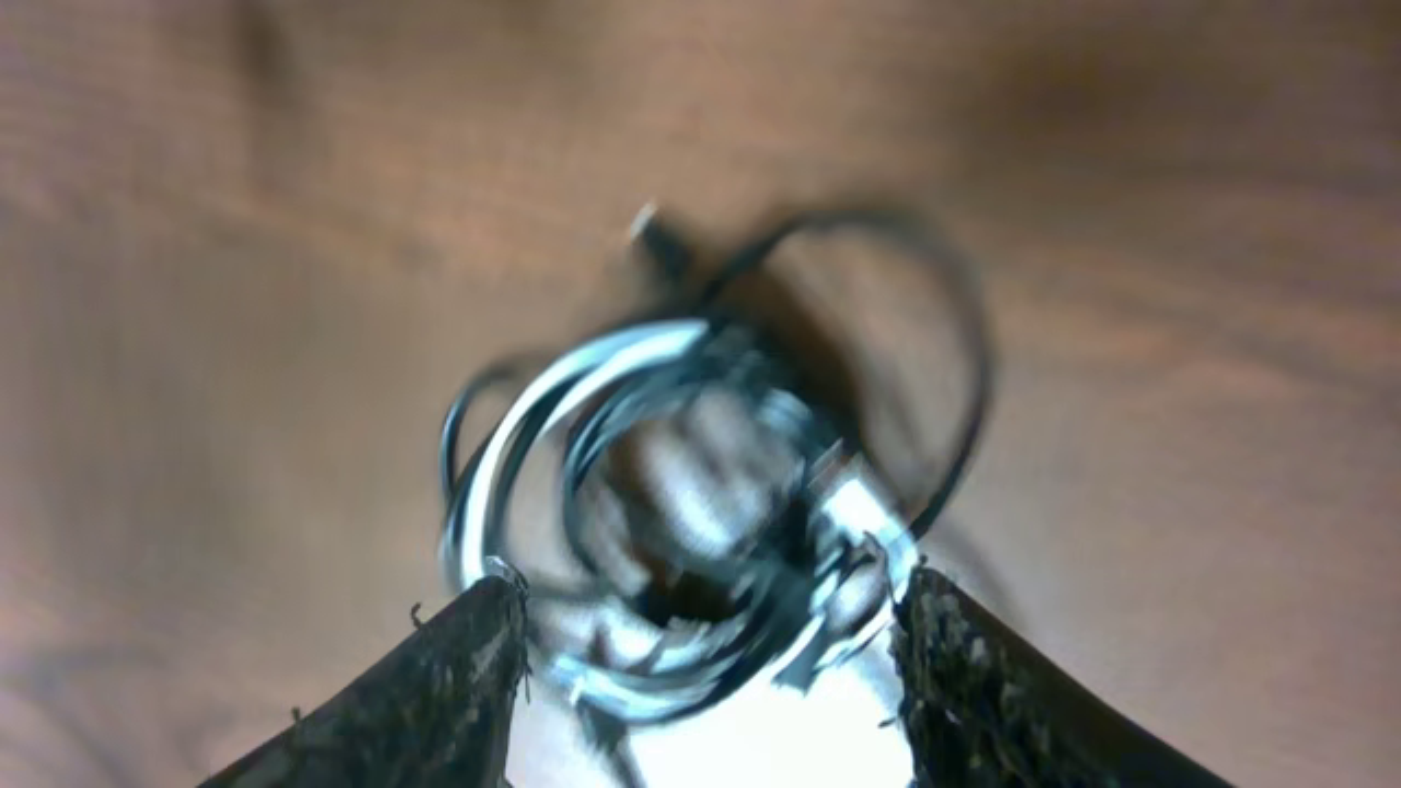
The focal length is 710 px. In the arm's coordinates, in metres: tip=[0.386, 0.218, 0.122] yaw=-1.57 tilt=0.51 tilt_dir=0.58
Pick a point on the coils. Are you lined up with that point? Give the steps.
Coils: at (681, 482)
Spot straight below the gripper: (818, 503)
Error right in the picture ≈ -0.043 m
Error up in the picture ≈ 0.004 m
Picture right, in the arm's axes = (cos(yaw), sin(yaw)) = (cos(-1.57), sin(-1.57)) = (0.001, -1.000)
Picture up, in the arm's axes = (-sin(yaw), cos(yaw)) = (1.000, 0.001)
Move = error right * picture right + error up * picture up = -0.043 * (0.001, -1.000) + 0.004 * (1.000, 0.001) = (0.004, 0.043) m
New position = tip + move = (0.386, 0.218) + (0.004, 0.043) = (0.390, 0.261) m
Distance to move = sqrt(0.004^2 + 0.043^2) = 0.043 m
Lined up (within 0.02 m)? 0.043 >= 0.02, so no
